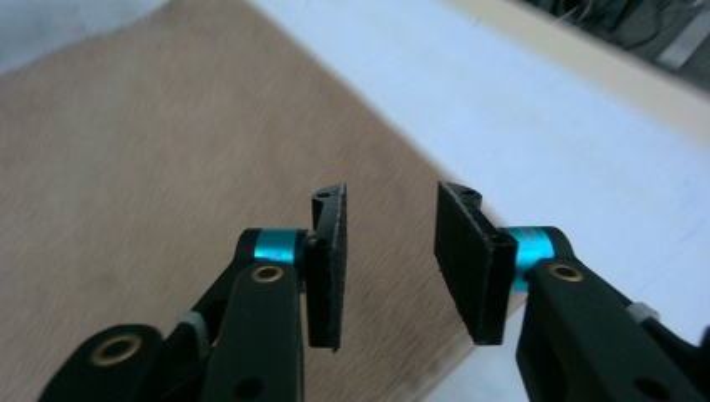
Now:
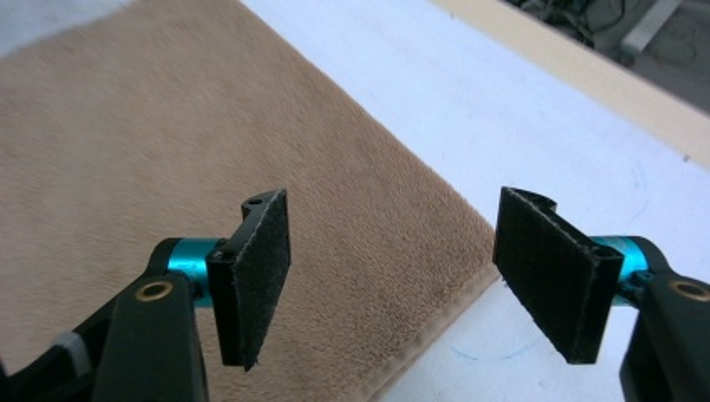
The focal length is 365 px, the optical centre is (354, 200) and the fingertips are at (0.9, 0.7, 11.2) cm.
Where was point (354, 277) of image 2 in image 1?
[361, 297]
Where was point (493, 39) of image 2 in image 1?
[521, 45]
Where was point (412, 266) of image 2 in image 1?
[426, 286]
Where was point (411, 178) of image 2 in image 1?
[430, 185]
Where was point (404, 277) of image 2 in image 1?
[416, 298]
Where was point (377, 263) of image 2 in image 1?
[387, 283]
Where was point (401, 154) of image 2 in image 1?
[419, 160]
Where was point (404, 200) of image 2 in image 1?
[422, 209]
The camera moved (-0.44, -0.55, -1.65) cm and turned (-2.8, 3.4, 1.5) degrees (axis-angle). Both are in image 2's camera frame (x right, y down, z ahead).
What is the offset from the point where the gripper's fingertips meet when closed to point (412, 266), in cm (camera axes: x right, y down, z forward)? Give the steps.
In image 1: (426, 286)
Lens distortion: small
With the camera's turn undone = (426, 286) rotated by (2.8, -3.4, -1.5) degrees = (405, 265)
Disparity in x = 405 − 412 = -7 px, too small to triangulate
Depth by eye ≈ 18.9 cm
Right of the camera = (x − centre x) × depth ÷ focal length = (412 − 354) × 18.9 ÷ 365 = 3.0 cm
Down from the camera = (y − centre y) × depth ÷ focal length = (266 − 200) × 18.9 ÷ 365 = 3.4 cm
Offset = (right, down, depth) − fingertips = (3.0, 3.4, 18.9) − (0.9, 0.7, 11.2) = (2.1, 2.7, 7.7) cm
Between the fingers? no
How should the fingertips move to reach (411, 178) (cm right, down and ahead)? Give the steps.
In image 1: (430, 185)
Lens distortion: small
With the camera's turn undone = (430, 185) rotated by (2.8, -3.4, -1.5) degrees = (407, 166)
Disparity in y = 166 − 178 = -12 px
Pixels from centre = 166 − 200 = -34 px
Depth = (focal length × move down − pixels from centre × move ahead) ÷ disparity = (365 × (-0.55) − (-34) × (-1.65)) ÷ (-12) = (-200.75 − 56.1) ÷ (-12) = -256.85 ÷ (-12) = 21.4 cm
Right of the camera = (x − centre x) × depth ÷ focal length = (411 − 354) × 21.4 ÷ 365 = 3.3 cm
Down from the camera = (y − centre y) × depth ÷ focal length = (178 − 200) × 21.4 ÷ 365 = -1.3 cm
Offset = (right, down, depth) − fingertips = (3.3, -1.3, 21.4) − (0.9, 0.7, 11.2) = (2.4, -2.0, 10.2) cm
Between the fingers? no
